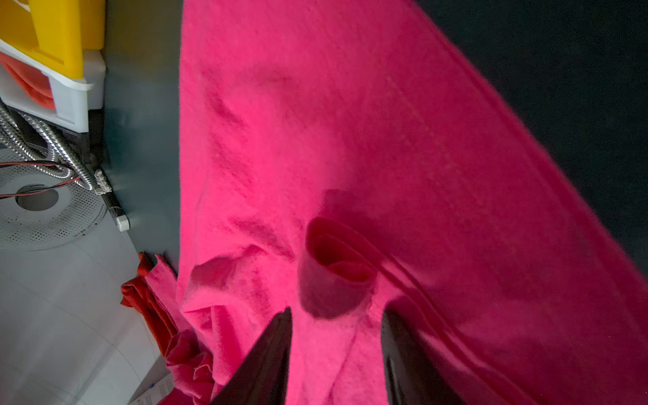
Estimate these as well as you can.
Relative to the gripper's current aim, how far over and up or down is the pink cloth at (x=343, y=120)?
To point right at the pink cloth at (x=343, y=120), I need to shift 0.6 cm right and 7.5 cm up.

How far must I push the gripper forward so the fingertips line up with the pink cloth at (x=343, y=120)?
The approach-axis offset between the TCP and the pink cloth at (x=343, y=120) is 2.6 cm.

